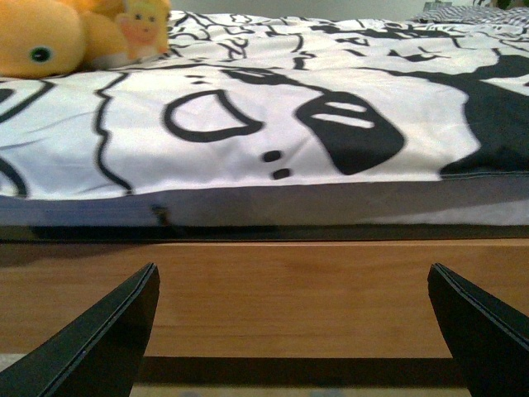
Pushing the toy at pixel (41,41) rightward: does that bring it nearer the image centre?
Yes.
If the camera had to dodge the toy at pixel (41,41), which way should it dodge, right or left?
Right.
